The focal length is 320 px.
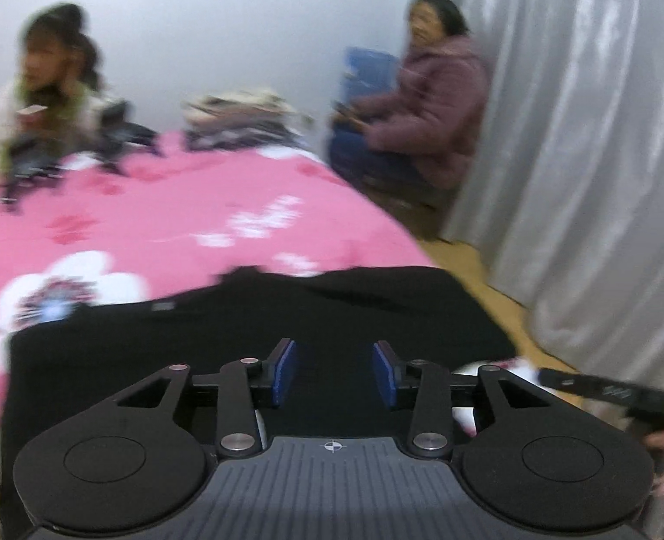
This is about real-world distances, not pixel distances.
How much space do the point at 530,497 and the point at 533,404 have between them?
3.7cm

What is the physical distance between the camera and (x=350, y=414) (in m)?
0.256

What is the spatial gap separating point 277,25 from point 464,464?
1649 millimetres

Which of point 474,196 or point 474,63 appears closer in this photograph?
point 474,63

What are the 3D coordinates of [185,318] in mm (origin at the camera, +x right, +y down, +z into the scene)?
(-151, 50, 310)

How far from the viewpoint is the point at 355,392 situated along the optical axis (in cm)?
27.2

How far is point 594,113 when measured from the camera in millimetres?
669

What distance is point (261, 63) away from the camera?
1282mm

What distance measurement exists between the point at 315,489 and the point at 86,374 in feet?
1.000

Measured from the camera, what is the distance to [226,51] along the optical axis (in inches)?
46.30

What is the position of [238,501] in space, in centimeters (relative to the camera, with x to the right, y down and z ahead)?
(-1.6, 3.9, 4.4)

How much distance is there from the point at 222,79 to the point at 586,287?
5.525 feet

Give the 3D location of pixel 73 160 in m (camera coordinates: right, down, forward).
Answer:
(-0.662, -0.280, 0.604)

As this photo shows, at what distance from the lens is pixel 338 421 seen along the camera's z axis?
0.819 feet

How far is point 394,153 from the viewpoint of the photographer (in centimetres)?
104.5

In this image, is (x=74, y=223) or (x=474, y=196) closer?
(x=74, y=223)

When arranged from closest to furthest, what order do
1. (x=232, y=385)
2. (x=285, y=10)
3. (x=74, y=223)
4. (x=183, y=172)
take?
(x=232, y=385) < (x=74, y=223) < (x=183, y=172) < (x=285, y=10)

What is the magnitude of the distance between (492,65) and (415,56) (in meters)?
0.325

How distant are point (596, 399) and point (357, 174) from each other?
1.048m

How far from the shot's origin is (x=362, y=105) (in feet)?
3.896

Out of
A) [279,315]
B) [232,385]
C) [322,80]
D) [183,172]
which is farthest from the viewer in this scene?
[322,80]

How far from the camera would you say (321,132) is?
1.649 m

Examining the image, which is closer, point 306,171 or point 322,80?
point 306,171
